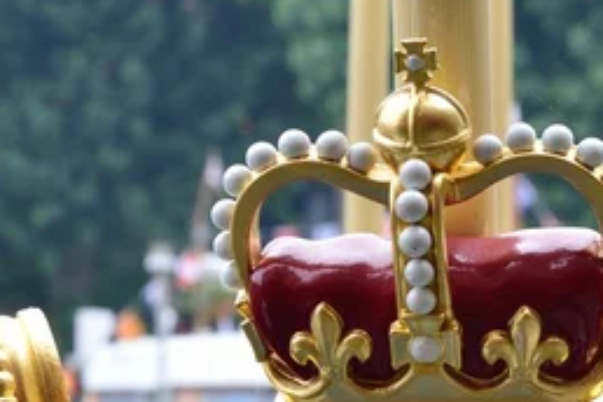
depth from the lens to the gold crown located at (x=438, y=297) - 6.7 ft
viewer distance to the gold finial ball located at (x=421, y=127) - 6.7 ft
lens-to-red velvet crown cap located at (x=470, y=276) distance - 6.7 ft
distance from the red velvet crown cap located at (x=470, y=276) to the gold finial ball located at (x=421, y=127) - 0.3 ft
